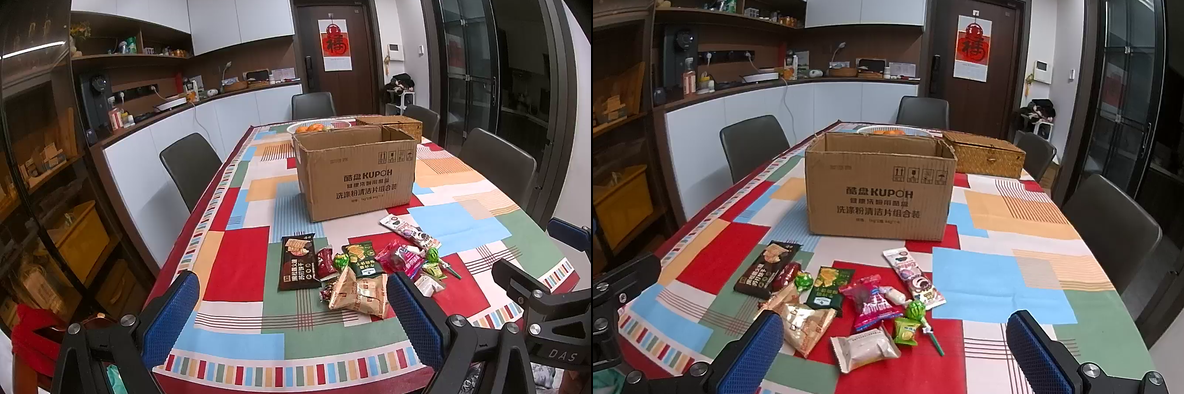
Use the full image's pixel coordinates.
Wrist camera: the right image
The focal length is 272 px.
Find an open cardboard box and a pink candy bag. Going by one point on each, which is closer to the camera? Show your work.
Open cardboard box: at (881, 186), depth ≈ 41.3 cm
Pink candy bag: at (871, 306), depth ≈ 30.8 cm
Comparison: 30.8 < 41.3
Closer: pink candy bag
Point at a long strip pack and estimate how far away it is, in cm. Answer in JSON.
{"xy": [913, 278], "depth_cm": 37.7}
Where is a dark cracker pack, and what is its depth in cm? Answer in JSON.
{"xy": [767, 269], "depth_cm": 35.8}
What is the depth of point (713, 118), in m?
1.003
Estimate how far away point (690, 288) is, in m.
0.320
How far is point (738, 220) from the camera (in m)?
0.492
